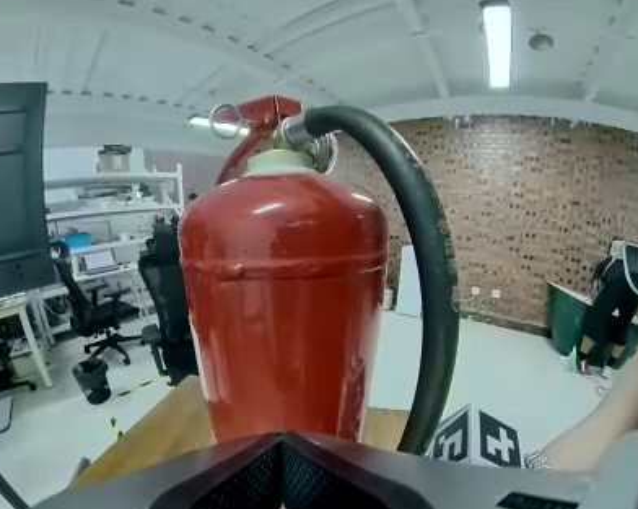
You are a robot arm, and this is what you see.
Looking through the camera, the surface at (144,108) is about 2.60 metres away.
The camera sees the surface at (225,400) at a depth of 0.12 metres.
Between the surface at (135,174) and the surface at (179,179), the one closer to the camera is the surface at (135,174).
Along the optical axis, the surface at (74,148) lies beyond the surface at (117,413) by 1.19 metres.
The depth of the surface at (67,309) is 1.92 metres.
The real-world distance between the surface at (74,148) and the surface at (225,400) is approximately 3.99 metres.
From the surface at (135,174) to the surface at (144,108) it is 0.98 metres.
